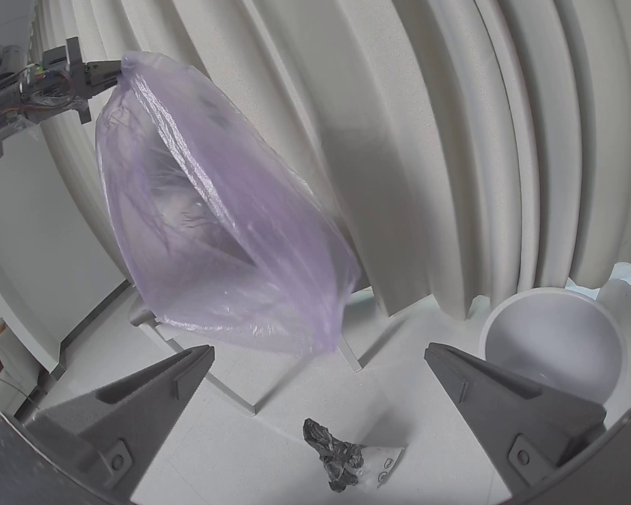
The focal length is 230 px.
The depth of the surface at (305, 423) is 14 in.
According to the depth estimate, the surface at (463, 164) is 15 in from the camera.
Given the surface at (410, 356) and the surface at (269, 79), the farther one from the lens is the surface at (410, 356).
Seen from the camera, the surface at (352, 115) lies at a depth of 16 in.
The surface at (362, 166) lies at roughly 18 in from the camera.
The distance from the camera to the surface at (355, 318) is 30 in.
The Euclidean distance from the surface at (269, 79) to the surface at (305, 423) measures 29 in.
